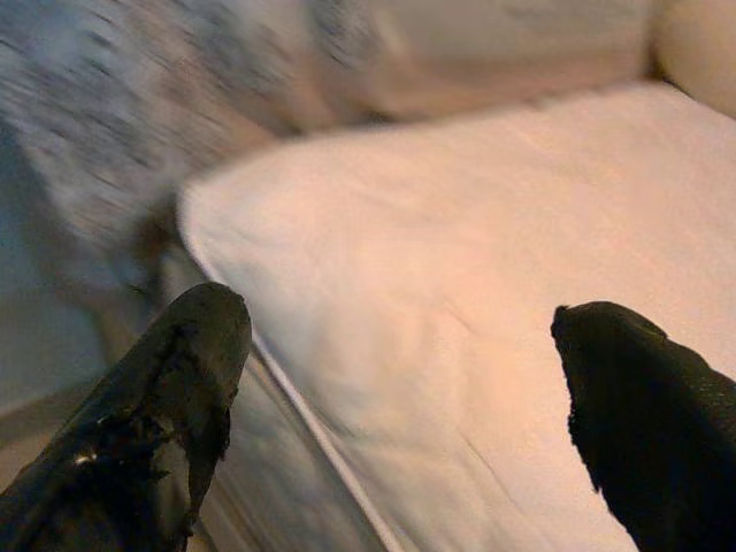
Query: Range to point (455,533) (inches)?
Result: It's roughly 11.4 inches from the lens.
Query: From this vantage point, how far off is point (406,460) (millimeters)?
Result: Somewhere near 312 millimeters.
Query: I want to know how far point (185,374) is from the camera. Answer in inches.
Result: About 2.8 inches.
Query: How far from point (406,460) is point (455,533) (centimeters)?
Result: 5.1 centimeters or so.
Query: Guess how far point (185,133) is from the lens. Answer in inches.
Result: It's roughly 15.0 inches from the lens.
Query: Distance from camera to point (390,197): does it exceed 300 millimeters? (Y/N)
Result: Y
